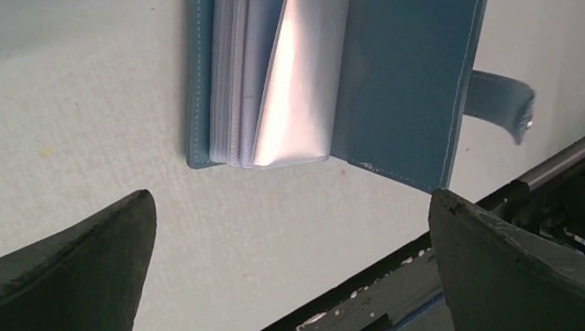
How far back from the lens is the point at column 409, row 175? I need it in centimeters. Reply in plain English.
The depth of the point at column 409, row 175 is 22.6 centimeters.

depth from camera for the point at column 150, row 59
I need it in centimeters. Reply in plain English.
The point at column 150, row 59 appears at a camera distance of 21.3 centimeters.

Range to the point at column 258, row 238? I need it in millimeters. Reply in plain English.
The depth of the point at column 258, row 238 is 286 millimeters.

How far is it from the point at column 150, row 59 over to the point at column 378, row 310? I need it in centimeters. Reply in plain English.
distance from the point at column 150, row 59 to the point at column 378, row 310 is roughly 26.3 centimeters

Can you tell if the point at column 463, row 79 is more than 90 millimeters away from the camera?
Yep.

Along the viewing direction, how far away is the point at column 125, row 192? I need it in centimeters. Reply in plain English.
The z-distance from the camera to the point at column 125, row 192 is 23.1 centimeters.

